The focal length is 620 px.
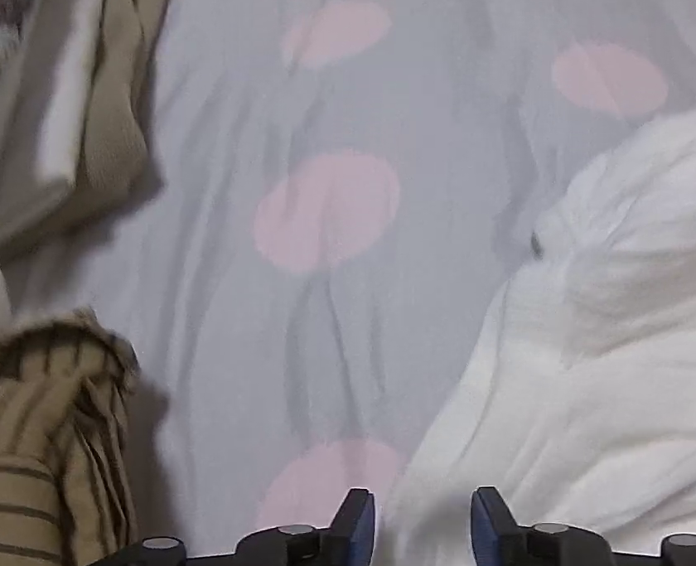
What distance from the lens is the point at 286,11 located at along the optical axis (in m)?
0.392

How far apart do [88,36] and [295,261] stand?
188 mm

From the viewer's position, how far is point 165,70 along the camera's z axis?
37.6 cm

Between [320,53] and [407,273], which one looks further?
[320,53]

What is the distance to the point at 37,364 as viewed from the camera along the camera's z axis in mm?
201

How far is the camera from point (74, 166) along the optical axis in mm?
269

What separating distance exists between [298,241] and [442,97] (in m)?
0.115

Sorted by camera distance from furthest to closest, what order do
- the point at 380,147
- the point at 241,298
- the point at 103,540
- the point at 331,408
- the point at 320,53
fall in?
the point at 320,53 > the point at 380,147 > the point at 241,298 > the point at 331,408 > the point at 103,540

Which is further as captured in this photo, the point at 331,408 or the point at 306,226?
the point at 306,226

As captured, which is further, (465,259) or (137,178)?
(137,178)

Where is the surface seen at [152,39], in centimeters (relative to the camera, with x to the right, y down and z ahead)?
(-13.4, -16.6, 38.6)

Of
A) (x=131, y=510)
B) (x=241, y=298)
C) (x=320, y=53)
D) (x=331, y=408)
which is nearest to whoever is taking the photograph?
(x=131, y=510)

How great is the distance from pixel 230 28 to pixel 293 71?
0.076 meters

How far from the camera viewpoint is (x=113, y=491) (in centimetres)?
17.3

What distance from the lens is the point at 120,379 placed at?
8.51 inches

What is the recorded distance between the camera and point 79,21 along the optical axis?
31.9 centimetres

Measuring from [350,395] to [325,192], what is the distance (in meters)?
0.104

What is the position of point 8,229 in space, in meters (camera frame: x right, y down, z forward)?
(-0.169, -0.031, 0.279)

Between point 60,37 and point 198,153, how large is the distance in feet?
0.360

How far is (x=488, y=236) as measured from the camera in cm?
27.3

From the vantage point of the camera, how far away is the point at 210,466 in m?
0.233

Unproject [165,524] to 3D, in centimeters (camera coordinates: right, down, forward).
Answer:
(-7.3, 9.1, 22.3)

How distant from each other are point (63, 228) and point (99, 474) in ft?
0.580
